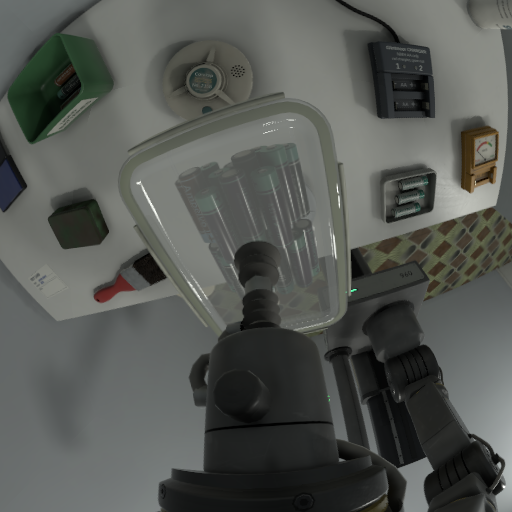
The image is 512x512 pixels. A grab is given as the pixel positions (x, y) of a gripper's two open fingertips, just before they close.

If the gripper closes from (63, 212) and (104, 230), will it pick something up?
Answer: No

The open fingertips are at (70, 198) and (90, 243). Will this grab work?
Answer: Yes

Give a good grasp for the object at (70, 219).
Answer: [[88, 193], [106, 242]]

